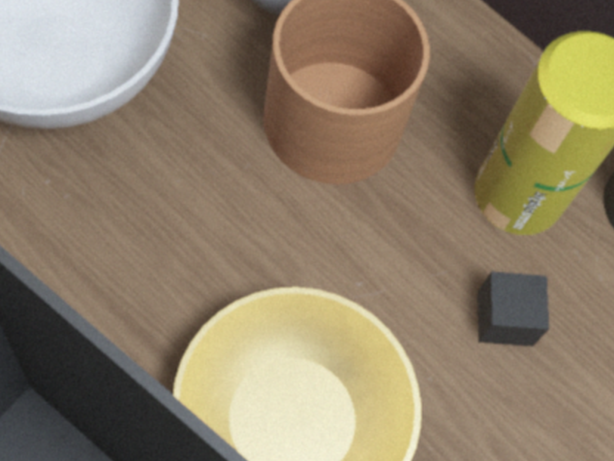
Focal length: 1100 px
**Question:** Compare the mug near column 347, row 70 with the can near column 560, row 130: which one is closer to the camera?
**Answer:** The can.

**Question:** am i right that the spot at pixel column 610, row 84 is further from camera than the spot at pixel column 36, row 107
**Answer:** No.

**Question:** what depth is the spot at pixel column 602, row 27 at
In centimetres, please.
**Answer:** 87.4 cm.

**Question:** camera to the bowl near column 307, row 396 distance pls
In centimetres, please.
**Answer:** 58.4 cm.

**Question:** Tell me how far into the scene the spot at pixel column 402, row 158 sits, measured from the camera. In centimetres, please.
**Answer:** 65.2 cm.

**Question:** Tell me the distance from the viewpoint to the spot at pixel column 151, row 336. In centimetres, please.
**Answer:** 59.2 cm.

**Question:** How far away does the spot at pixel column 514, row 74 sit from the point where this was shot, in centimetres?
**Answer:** 68.3 cm.

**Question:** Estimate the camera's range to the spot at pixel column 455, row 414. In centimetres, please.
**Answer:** 59.2 cm.

